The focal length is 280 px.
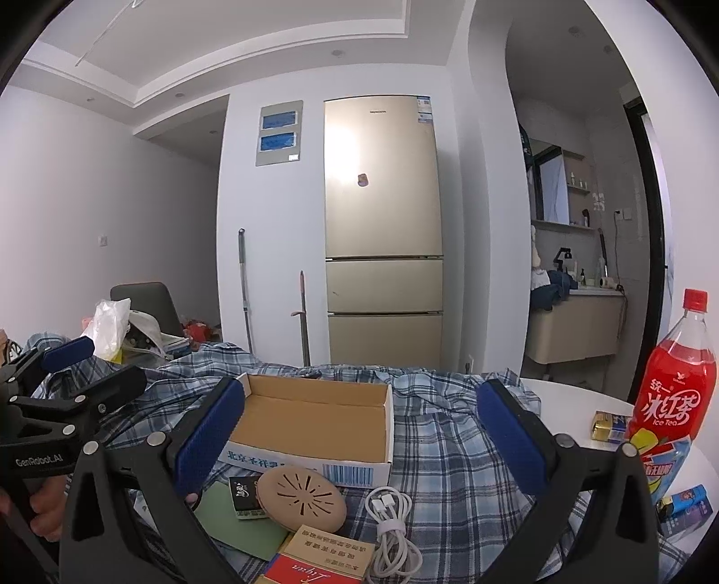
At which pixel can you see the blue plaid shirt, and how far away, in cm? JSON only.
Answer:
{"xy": [450, 454], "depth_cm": 27.8}

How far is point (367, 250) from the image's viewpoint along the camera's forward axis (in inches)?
47.07

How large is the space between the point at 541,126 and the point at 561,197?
570 millimetres

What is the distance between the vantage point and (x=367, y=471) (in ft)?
0.75

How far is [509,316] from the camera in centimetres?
124.5

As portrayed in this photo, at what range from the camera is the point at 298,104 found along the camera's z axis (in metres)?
1.58

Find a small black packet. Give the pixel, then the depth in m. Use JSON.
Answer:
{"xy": [244, 497], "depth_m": 0.181}

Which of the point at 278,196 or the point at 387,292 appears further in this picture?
the point at 278,196

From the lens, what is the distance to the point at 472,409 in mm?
348

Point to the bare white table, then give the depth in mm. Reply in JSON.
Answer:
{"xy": [566, 400], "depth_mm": 351}

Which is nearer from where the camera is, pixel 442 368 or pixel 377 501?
pixel 377 501

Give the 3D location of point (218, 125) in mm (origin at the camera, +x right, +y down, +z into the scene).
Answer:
(-1416, -1775, 2122)

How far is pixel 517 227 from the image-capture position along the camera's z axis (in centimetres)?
117.7

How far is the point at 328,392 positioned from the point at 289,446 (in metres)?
0.12

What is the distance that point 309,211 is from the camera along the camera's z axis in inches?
66.54

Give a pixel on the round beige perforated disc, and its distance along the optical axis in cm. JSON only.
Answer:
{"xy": [302, 497], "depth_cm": 18.9}

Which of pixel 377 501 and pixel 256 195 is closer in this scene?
pixel 377 501

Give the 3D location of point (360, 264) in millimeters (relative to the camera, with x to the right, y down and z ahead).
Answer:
(10, -155, 1208)

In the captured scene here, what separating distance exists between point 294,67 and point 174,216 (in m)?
2.19

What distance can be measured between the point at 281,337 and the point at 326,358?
336 mm

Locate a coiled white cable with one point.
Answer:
(390, 521)

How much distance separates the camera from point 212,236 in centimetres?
335.7

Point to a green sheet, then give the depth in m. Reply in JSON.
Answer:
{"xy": [234, 521], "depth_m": 0.166}
